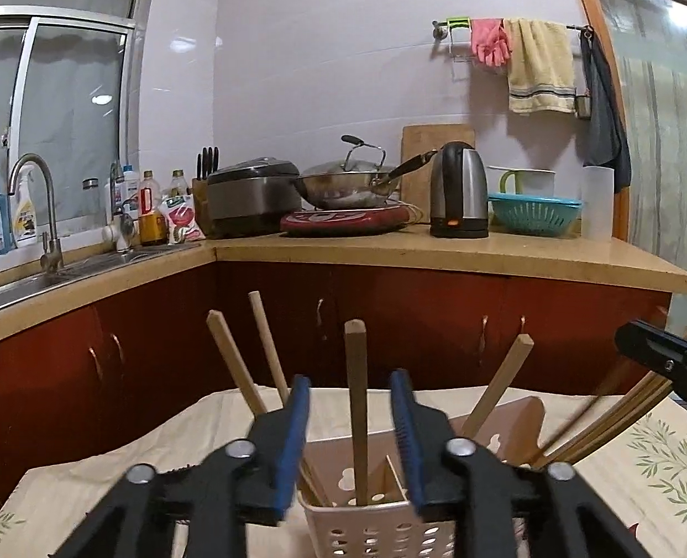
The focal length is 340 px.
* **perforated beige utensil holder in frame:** Yes.
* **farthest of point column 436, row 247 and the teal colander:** The teal colander.
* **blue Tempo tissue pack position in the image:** Not found.
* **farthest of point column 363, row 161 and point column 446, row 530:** Point column 363, row 161.
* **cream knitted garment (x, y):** Can't see any cream knitted garment.
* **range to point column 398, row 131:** 113.8 cm.
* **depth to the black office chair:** No black office chair visible.
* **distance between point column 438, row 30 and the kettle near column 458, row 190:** 72.5 cm.
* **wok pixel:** column 346, row 184
